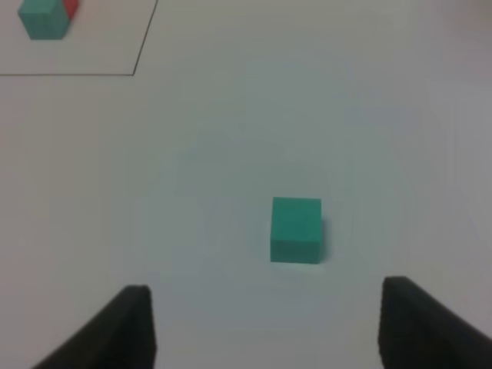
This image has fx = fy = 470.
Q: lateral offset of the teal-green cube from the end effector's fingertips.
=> 1.7 in right
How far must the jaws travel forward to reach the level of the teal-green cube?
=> 8.8 in
